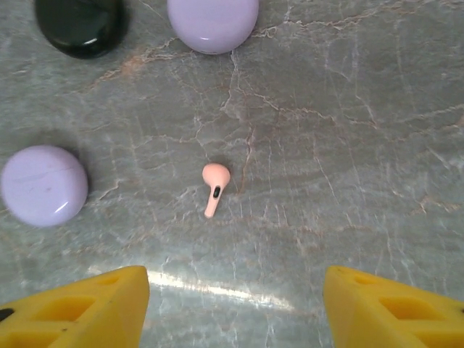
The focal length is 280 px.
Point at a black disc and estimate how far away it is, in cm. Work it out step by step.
Location: (84, 28)
Endpoints: (40, 29), (126, 29)
Apparent span = 126 − 40 = 86 px
Actual span ≈ 4.5 cm
Depth = focal length × actual span ÷ apparent span = 280 × 4.5 ÷ 86 = 14.7 cm
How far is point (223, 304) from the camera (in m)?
0.182
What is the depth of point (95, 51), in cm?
16.0
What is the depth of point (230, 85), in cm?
16.8
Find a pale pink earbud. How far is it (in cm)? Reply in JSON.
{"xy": [216, 175], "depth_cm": 16.2}
